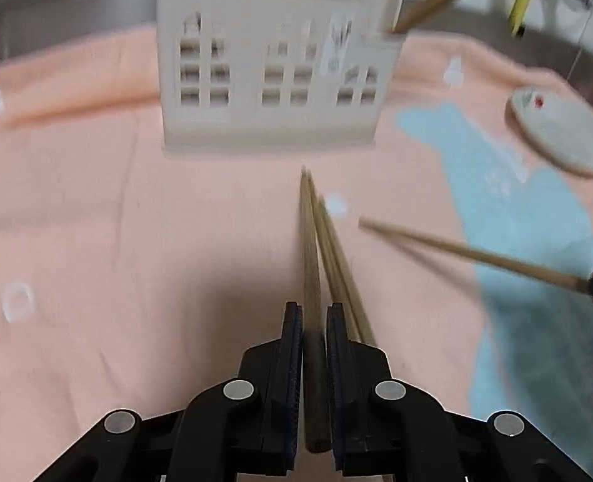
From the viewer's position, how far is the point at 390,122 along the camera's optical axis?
38.3 cm

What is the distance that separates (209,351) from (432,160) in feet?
0.88

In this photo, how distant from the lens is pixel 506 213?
30.9 centimetres

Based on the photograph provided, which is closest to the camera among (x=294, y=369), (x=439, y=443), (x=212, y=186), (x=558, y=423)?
(x=439, y=443)

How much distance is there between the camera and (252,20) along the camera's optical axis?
0.23m

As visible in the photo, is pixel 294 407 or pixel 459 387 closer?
pixel 294 407

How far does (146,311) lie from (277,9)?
0.21 metres

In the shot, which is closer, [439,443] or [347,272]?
[439,443]

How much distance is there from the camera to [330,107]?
0.30 meters

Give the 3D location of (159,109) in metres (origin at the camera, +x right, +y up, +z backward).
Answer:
(-0.134, 0.125, -0.339)

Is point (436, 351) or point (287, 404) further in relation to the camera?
point (436, 351)

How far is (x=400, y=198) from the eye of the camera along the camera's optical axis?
30.3 cm

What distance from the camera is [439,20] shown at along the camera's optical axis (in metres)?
0.39

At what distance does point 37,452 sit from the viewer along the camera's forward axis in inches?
5.53

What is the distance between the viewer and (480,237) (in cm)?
28.4

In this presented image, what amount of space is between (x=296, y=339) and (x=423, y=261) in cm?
18.0

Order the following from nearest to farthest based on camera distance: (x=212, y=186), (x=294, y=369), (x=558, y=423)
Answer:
(x=294, y=369) < (x=558, y=423) < (x=212, y=186)

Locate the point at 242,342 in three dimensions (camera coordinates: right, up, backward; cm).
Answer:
(-3.0, -5.6, -20.5)

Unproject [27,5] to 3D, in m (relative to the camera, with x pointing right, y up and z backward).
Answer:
(-0.265, 0.219, -0.251)

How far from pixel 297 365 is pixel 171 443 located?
0.04 metres

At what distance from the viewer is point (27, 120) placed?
296 mm

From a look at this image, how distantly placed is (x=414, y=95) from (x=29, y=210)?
0.43m

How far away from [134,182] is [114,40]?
0.16m
